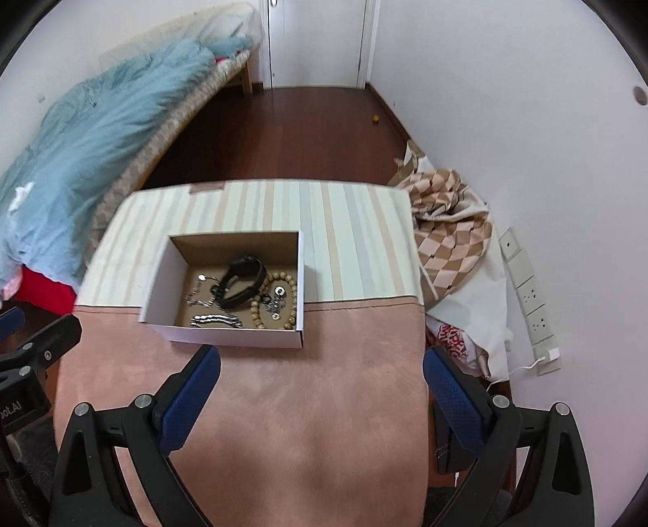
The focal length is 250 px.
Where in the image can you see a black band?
[241,282]

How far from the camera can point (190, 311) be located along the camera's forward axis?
0.989ft

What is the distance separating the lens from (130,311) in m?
0.29

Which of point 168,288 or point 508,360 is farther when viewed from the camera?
point 508,360

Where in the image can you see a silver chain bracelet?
(217,320)

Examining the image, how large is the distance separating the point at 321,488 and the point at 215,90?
4.946 feet

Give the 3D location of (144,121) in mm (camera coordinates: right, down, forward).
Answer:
(-517, -422, 509)

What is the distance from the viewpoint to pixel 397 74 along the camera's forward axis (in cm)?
130.7

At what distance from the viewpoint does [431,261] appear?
0.69m

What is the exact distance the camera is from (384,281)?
344 millimetres

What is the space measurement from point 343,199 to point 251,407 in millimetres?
349

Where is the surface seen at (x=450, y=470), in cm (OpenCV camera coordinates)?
(38.5, 61.3, 49.3)

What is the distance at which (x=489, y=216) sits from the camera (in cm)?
62.4

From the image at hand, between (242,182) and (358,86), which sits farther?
(358,86)

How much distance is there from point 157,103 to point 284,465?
3.134 feet

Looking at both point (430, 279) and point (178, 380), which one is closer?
point (178, 380)

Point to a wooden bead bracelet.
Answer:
(258,303)

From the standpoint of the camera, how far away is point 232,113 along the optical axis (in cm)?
159.0

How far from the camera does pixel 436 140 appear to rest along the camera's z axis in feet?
3.39

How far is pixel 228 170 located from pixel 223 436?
1.23 metres
